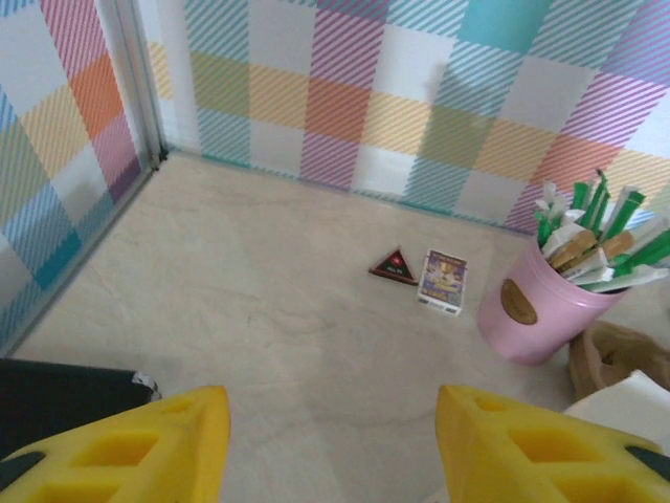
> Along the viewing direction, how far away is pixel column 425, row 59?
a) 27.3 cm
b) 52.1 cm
b)
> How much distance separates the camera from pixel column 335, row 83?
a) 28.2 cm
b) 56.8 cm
b)
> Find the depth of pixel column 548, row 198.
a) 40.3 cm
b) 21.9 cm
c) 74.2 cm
a)
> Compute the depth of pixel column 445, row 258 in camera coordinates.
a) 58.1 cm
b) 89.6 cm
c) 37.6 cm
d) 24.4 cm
a)
